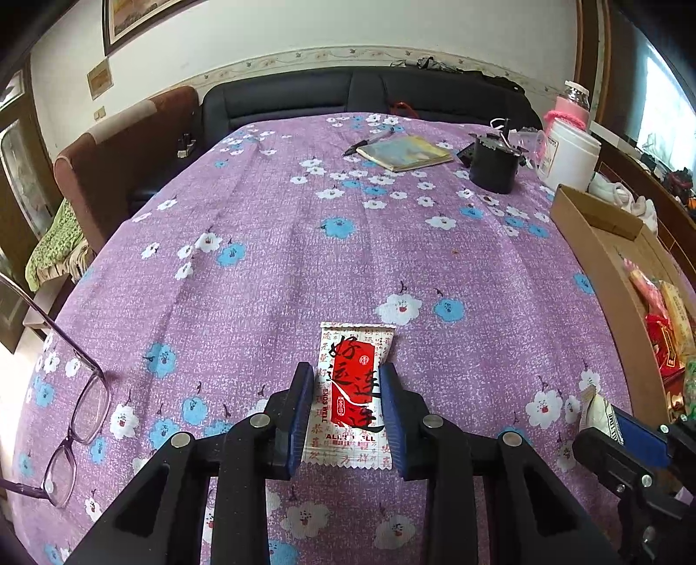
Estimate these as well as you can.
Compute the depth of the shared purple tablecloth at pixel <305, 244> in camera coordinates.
about 194 millimeters
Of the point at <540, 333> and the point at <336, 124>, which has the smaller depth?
the point at <540, 333>
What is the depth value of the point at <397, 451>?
about 74 millimeters
